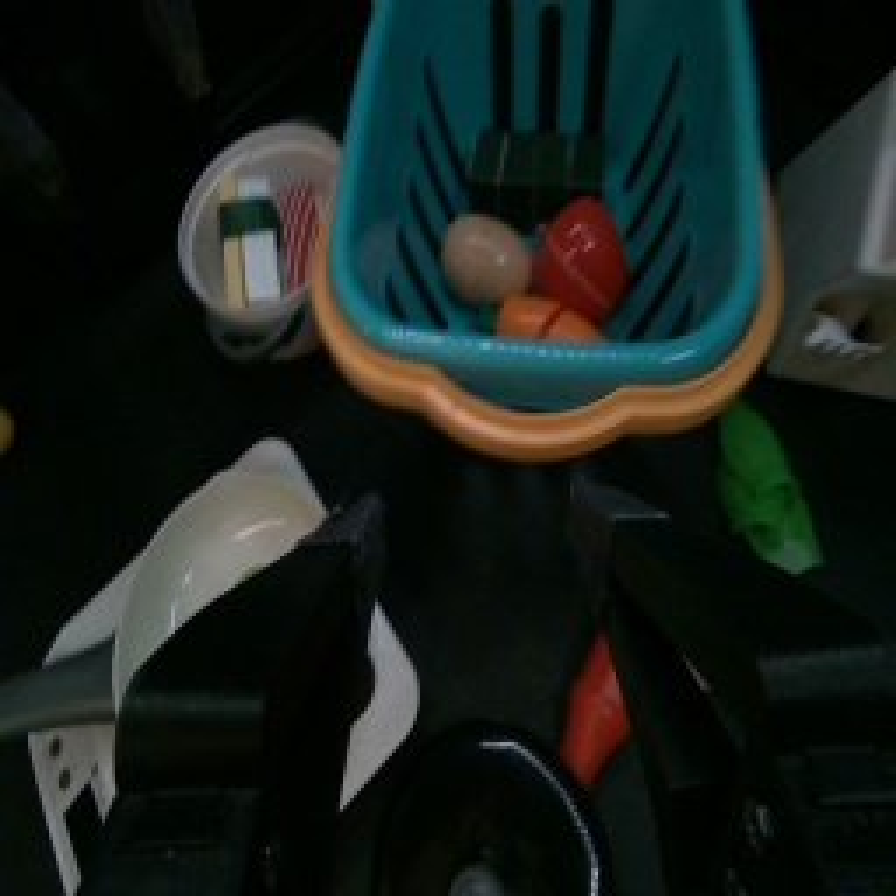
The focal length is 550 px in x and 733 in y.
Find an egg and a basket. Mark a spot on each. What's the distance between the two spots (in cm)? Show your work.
Egg: at (488, 253), depth: about 31.5 cm
Basket: at (386, 334), depth: about 20.2 cm
Gap in the image plane: about 6.8 cm
Depth gap = 31.5 - 20.2 = 11.3 cm
Straight-line distance = sqrt(gap in the image plane^2 + depth gap^2) = sqrt(6.8^2 + 11.3^2) = 13.2 cm
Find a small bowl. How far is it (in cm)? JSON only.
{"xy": [260, 229], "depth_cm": 33.6}
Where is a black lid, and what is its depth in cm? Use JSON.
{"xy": [488, 827], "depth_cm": 24.0}
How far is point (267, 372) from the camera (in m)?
0.358
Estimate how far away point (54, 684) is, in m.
0.254
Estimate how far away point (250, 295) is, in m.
0.326
